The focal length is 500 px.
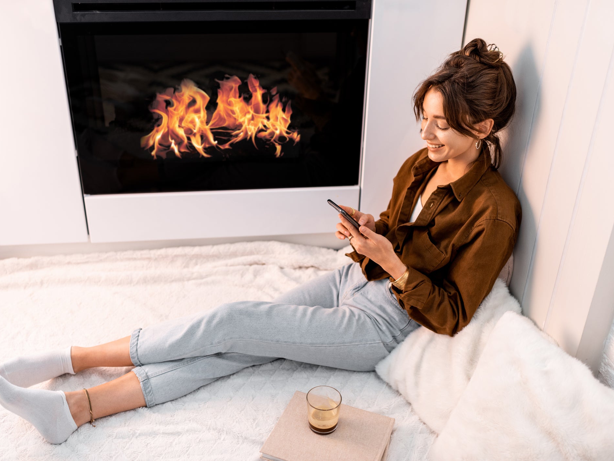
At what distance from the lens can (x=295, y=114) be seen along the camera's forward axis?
1905 millimetres

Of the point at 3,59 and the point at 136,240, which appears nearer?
the point at 3,59

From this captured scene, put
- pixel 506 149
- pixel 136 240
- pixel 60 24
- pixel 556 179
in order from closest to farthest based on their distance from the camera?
pixel 556 179
pixel 506 149
pixel 60 24
pixel 136 240

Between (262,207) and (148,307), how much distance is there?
0.58m

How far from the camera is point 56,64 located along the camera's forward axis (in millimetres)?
1707

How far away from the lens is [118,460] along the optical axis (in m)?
1.17

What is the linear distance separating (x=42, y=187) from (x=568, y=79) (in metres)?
1.75

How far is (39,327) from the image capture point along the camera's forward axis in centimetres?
166

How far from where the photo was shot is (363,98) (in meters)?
1.88

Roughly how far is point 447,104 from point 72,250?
5.24 ft

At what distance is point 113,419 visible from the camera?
50.3 inches

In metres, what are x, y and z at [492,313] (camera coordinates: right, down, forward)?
(0.47, 0.21, 1.27)

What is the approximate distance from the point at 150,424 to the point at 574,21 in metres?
1.39

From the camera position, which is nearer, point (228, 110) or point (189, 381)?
point (189, 381)

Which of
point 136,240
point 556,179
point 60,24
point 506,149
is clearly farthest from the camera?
point 136,240

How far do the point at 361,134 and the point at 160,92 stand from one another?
0.77m

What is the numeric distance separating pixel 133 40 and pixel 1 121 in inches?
21.7

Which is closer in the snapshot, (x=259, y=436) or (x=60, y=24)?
(x=259, y=436)

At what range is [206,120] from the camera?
1891mm

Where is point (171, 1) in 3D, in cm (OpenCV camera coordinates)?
(-45, -76, 165)

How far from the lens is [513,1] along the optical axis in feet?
4.54

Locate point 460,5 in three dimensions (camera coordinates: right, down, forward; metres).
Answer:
(0.54, -0.79, 1.75)

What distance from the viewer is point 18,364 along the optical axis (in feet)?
4.21
